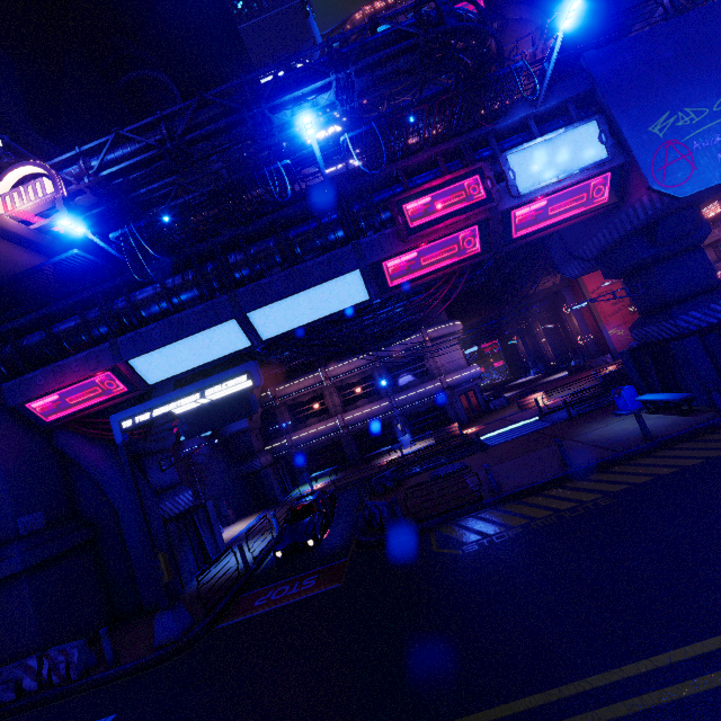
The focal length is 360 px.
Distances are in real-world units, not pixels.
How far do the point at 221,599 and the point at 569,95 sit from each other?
2177 cm

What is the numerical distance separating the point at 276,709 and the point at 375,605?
3025 mm

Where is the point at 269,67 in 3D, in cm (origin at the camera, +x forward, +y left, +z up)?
(1939, 488, 1579)

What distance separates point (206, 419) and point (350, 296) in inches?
266

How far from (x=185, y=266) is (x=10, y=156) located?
51.2 feet

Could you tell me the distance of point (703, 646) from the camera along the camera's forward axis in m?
5.02

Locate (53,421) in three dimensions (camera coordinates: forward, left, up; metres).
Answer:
(14.88, 12.67, -2.53)

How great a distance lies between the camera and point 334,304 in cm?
1401

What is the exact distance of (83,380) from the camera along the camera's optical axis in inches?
551

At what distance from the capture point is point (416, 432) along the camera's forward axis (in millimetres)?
32875

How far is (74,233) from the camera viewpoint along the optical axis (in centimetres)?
2528

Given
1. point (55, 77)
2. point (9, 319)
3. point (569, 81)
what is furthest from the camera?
point (55, 77)

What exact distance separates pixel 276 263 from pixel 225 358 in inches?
172

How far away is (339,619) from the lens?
9086 millimetres

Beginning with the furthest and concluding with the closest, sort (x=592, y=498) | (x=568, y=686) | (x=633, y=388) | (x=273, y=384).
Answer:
(x=273, y=384), (x=633, y=388), (x=592, y=498), (x=568, y=686)

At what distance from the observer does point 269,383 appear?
3412cm

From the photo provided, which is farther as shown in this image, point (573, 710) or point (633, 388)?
point (633, 388)

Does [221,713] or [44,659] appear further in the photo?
[44,659]

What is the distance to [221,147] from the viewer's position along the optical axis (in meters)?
21.3

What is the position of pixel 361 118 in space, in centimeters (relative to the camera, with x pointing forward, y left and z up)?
(2830, -4, 1897)

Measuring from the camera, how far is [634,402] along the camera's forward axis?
16.6m

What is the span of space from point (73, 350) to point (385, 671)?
1555cm

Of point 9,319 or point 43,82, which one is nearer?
point 9,319
